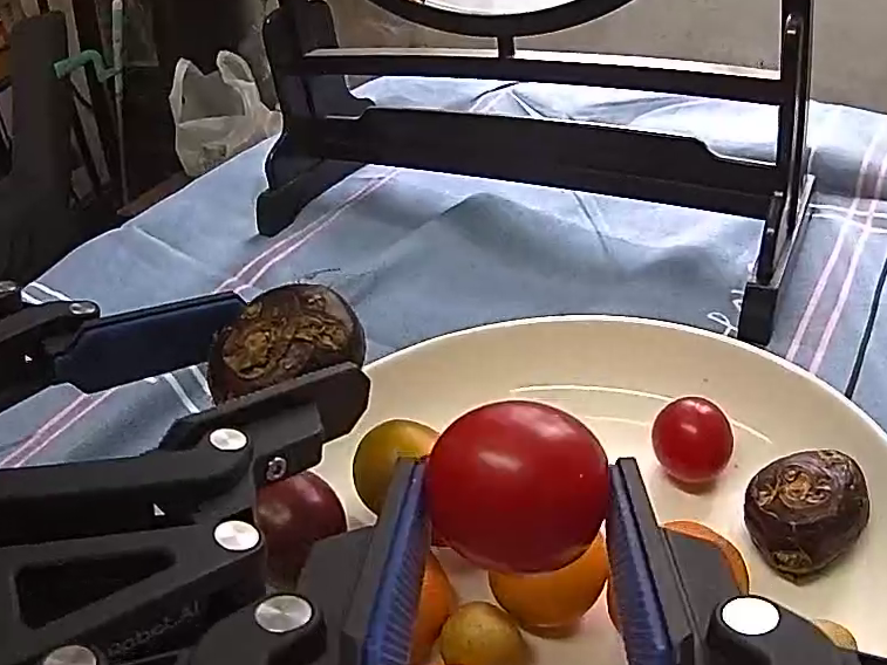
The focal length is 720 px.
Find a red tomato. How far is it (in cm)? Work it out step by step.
Location: (517, 487)
Edges: (425, 488), (609, 488)
Size in the image = 609 - 425 = 184 px
True size ≈ 2.9 cm
Depth = focal length * true size / size in the image = 720 * 2.9 / 184 = 11.3 cm
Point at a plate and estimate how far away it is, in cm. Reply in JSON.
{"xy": [886, 603], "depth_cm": 19.5}
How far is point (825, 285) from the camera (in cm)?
36.9
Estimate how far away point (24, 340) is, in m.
0.140
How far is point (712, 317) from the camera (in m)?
0.362
